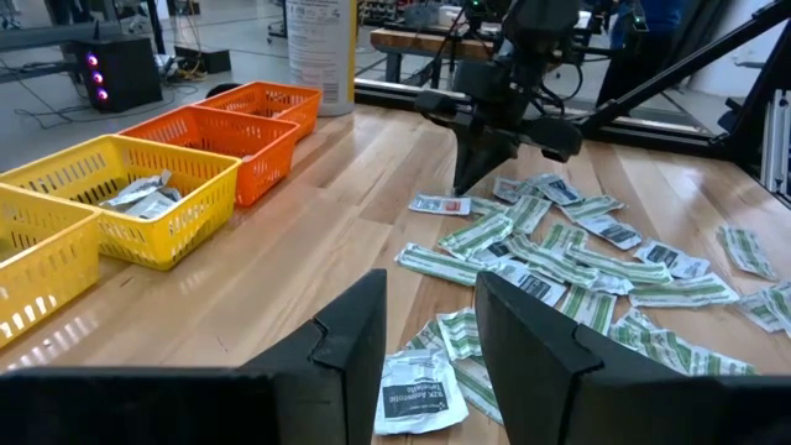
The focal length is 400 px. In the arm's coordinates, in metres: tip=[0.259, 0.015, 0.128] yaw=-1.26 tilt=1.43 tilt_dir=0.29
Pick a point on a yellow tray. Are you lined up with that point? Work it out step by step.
Yellow tray: at (83, 174)
Going straight down, the gripper lands: below the image
Error right in the image ≈ -0.293 m
Error up in the image ≈ 0.257 m
Image right, in the arm's axes = (cos(yaw), sin(yaw)) = (cos(-1.26), sin(-1.26)) = (0.306, -0.952)
Image up, in the arm's axes = (-sin(yaw), cos(yaw)) = (0.952, 0.306)
Move = error right × image right + error up × image up = -0.293 × (0.306, -0.952) + 0.257 × (0.952, 0.306) = (0.155, 0.358) m
Target = tip + move = (0.259, 0.015) + (0.155, 0.358) = (0.414, 0.373) m
Distance to move = √(0.155² + 0.358²) = 0.390 m
Lined up (within 0.02 m)? 0.390 ≥ 0.02, so no
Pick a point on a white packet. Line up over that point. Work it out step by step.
White packet: at (429, 204)
Going straight down, the gripper lands: below the image
Error right in the image ≈ 0.035 m
Error up in the image ≈ 0.311 m
Image right, in the arm's axes = (cos(yaw), sin(yaw)) = (cos(-1.26), sin(-1.26)) = (0.306, -0.952)
Image up, in the arm's axes = (-sin(yaw), cos(yaw)) = (0.952, 0.306)
Move = error right × image right + error up × image up = 0.035 × (0.306, -0.952) + 0.311 × (0.952, 0.306) = (0.307, 0.062) m
Target = tip + move = (0.259, 0.015) + (0.307, 0.062) = (0.566, 0.077) m
Distance to move = √(0.307² + 0.062²) = 0.313 m
Lined up to begin with (within 0.02 m)? 0.313 ≥ 0.02, so no
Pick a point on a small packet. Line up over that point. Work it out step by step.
Small packet: at (606, 226)
Going straight down, the gripper lands: below the image
Error right in the image ≈ 0.221 m
Error up in the image ≈ 0.282 m
Image right, in the arm's axes = (cos(yaw), sin(yaw)) = (cos(-1.26), sin(-1.26)) = (0.306, -0.952)
Image up, in the arm's axes = (-sin(yaw), cos(yaw)) = (0.952, 0.306)
Move = error right × image right + error up × image up = 0.221 × (0.306, -0.952) + 0.282 × (0.952, 0.306) = (0.336, -0.124) m
Target = tip + move = (0.259, 0.015) + (0.336, -0.124) = (0.595, -0.109) m
Distance to move = √(0.336² + (-0.124)²) = 0.358 m
Lined up to begin with (within 0.02 m)? 0.358 ≥ 0.02, so no
